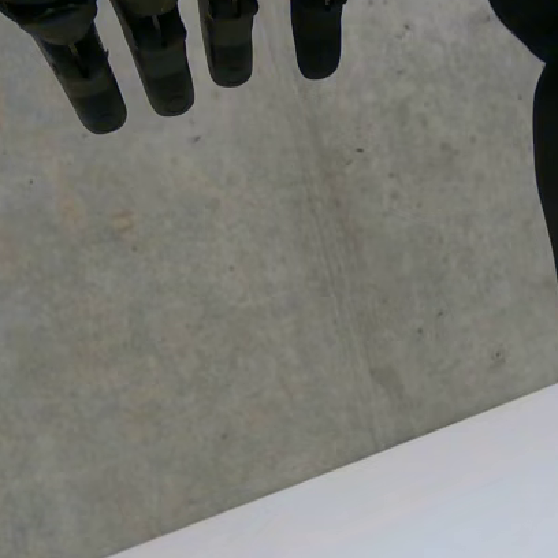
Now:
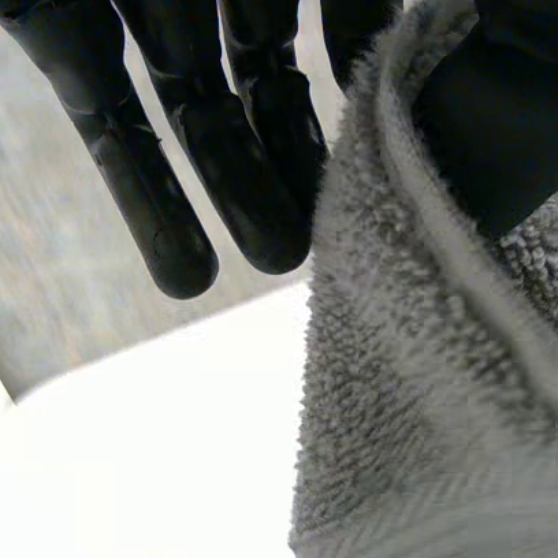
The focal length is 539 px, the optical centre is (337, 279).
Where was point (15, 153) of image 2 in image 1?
[4, 374]
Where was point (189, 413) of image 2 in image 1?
out of view
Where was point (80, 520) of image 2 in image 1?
out of view
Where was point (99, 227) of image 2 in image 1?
[76, 441]
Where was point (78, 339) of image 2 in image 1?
[42, 552]
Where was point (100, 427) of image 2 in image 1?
out of view
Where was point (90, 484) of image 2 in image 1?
out of view
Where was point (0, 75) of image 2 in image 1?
[0, 305]
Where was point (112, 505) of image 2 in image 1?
out of view
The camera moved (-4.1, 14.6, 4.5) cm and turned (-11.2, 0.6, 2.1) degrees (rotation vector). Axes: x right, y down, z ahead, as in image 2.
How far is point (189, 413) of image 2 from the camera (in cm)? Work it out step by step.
Same point in image 1: out of view, so can't triangulate
Depth ≈ 52.2 cm
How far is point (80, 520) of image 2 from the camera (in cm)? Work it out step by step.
Same point in image 1: out of view, so can't triangulate
Depth ≈ 42.3 cm
